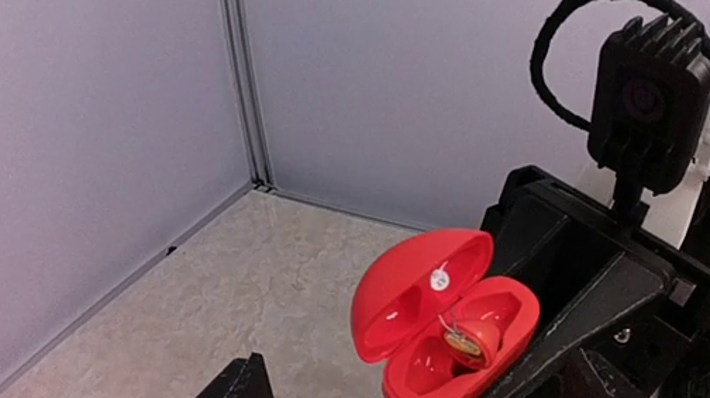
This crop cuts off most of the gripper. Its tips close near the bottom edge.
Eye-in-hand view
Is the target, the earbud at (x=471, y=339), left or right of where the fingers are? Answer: right
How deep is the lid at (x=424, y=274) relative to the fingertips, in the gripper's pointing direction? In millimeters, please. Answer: 40 mm
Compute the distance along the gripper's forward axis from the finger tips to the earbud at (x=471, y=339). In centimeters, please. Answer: 2.8 cm
